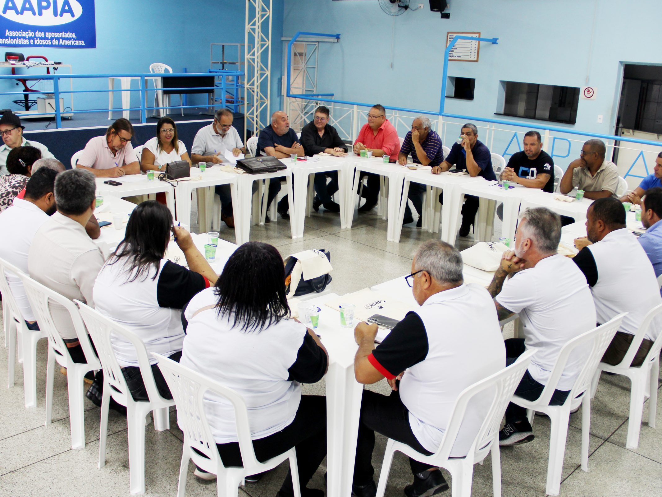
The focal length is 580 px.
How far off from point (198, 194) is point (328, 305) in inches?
122

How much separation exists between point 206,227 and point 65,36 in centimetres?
632

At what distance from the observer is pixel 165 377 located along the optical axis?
1.90 meters

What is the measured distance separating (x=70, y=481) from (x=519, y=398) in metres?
1.86

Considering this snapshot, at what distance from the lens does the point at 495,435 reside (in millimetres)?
2084

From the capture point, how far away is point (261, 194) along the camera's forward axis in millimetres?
6023

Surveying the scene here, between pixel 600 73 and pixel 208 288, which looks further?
pixel 600 73

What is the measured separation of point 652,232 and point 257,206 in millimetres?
3819

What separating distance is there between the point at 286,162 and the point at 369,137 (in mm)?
1060

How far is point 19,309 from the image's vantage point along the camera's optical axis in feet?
9.04

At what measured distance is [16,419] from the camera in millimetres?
2766

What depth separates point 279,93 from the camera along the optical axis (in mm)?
12849

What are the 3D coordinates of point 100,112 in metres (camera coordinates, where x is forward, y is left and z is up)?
(10.65, 4.17, 2.45)

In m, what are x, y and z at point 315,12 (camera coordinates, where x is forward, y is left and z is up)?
(11.97, 0.32, 4.80)

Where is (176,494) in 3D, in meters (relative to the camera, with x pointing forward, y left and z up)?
(2.32, 0.62, -0.98)

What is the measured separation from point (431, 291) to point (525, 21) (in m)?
8.12

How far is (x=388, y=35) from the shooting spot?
10.8m

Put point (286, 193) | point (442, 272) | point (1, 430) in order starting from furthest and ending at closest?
point (286, 193)
point (1, 430)
point (442, 272)

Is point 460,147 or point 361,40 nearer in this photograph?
point 460,147

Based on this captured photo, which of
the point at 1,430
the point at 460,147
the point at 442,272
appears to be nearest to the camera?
the point at 442,272

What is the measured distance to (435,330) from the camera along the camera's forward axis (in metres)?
1.84

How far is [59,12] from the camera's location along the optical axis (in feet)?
32.0
